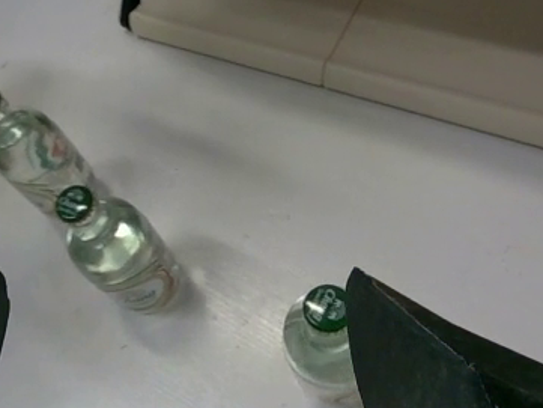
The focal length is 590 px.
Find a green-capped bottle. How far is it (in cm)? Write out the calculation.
Position in the image: (113, 243)
Opposite edges: (87, 277), (145, 218)
Size in the image = √((145 − 87)² + (277 − 218)²) = 83 px
Real size ≈ 6.0 cm
Depth = focal length × real size / size in the image = 590 × 6.0 / 83 = 42.7 cm
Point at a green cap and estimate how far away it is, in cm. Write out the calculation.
Position in the image: (324, 306)
Opposite edges: (324, 285), (324, 331)
Size in the image = 331 − 285 = 46 px
Real size ≈ 2.5 cm
Depth = focal length × real size / size in the image = 590 × 2.5 / 46 = 32.1 cm
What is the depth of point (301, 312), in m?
0.344
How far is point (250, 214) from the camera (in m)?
0.544
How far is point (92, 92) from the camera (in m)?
0.655
